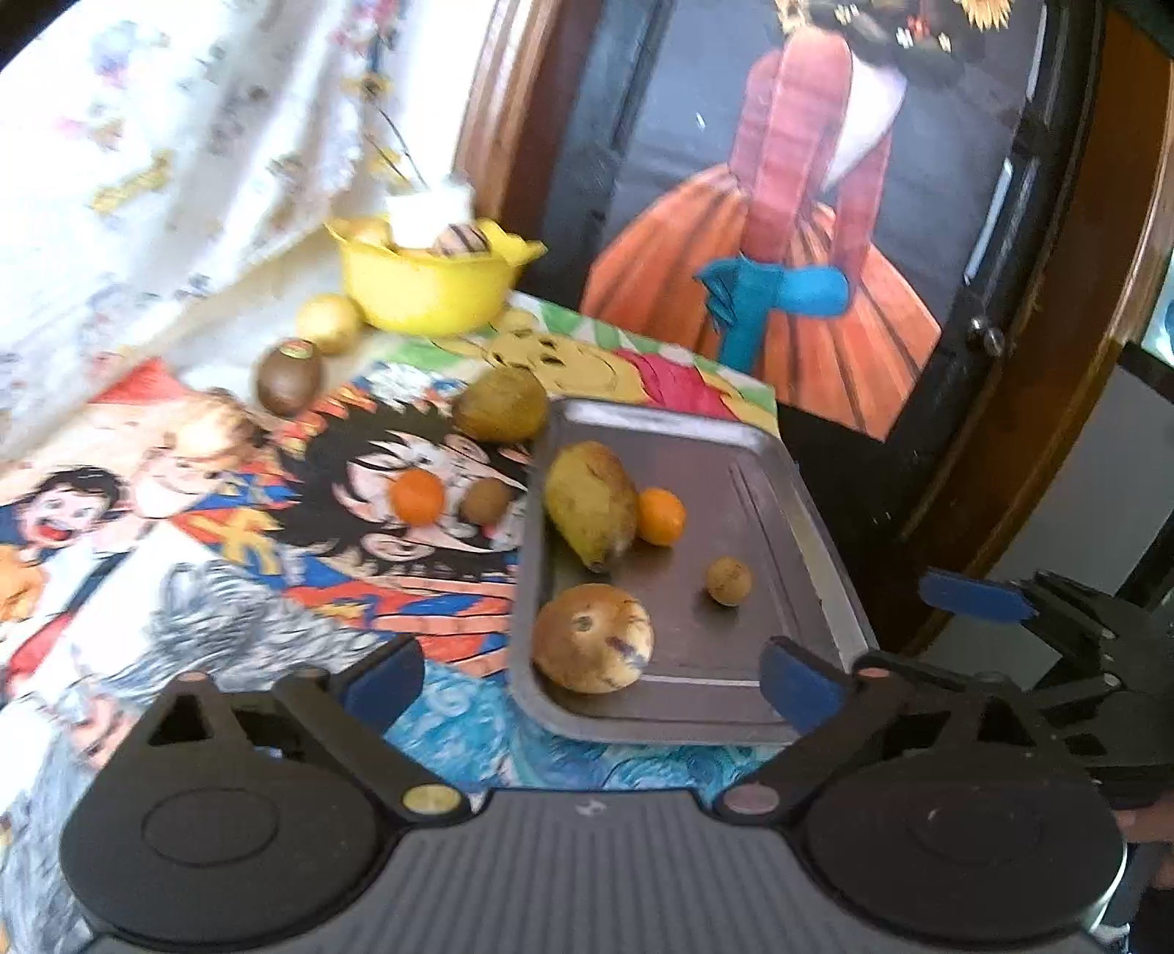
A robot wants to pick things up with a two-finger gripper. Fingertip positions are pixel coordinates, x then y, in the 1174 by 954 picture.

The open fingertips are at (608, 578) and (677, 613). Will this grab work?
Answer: No

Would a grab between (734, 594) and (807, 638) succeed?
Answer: No

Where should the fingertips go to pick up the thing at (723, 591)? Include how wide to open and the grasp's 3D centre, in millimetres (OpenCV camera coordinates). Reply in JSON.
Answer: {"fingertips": [[690, 558], [759, 624]], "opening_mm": 58, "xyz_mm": [75, 46, 301]}

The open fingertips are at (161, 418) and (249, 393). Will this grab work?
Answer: No

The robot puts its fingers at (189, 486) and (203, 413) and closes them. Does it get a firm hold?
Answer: Yes

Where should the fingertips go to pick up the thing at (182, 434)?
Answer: [[161, 454], [271, 437]]

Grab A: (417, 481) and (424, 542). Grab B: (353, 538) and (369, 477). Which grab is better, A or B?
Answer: A

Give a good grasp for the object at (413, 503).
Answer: [[365, 508], [456, 493]]

